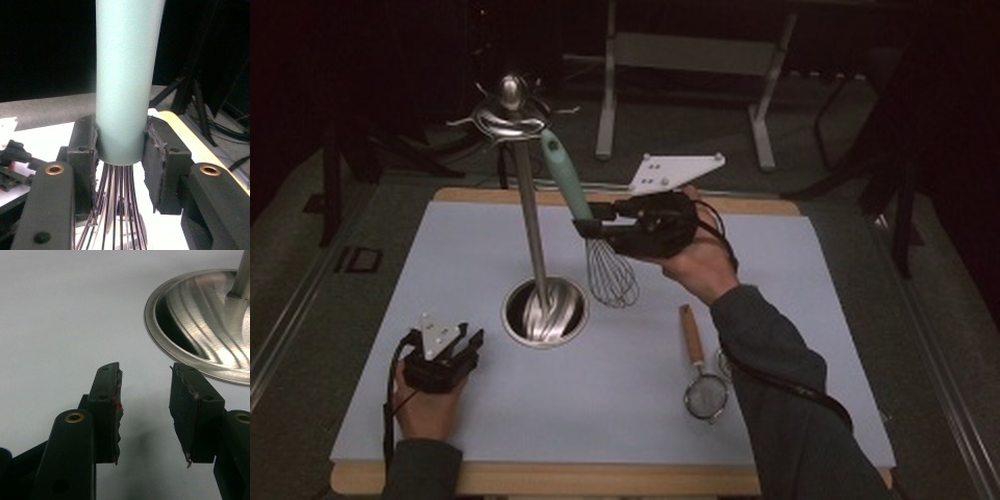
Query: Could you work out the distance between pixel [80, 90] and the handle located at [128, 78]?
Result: 1.33 meters
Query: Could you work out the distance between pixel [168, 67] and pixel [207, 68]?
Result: 0.24 meters
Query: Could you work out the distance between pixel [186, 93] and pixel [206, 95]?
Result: 0.14 meters
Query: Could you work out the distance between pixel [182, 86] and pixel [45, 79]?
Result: 0.86 meters
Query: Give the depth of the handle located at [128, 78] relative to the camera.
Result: 0.09 meters
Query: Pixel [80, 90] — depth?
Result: 1.38 meters
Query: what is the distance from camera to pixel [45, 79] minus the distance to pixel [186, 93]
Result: -0.31 meters
